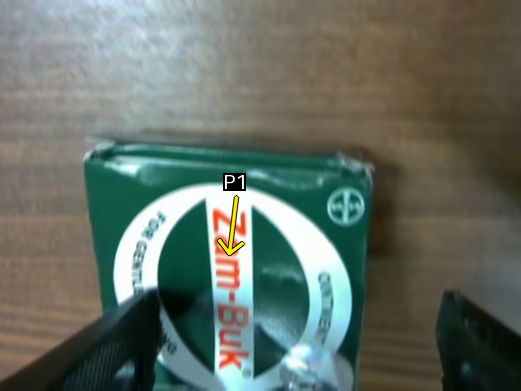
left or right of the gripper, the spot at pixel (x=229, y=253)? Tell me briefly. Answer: Left, as far as I can tell.
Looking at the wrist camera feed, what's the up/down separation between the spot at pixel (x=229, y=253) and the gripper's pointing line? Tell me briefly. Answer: Just 1.5 centimetres up.
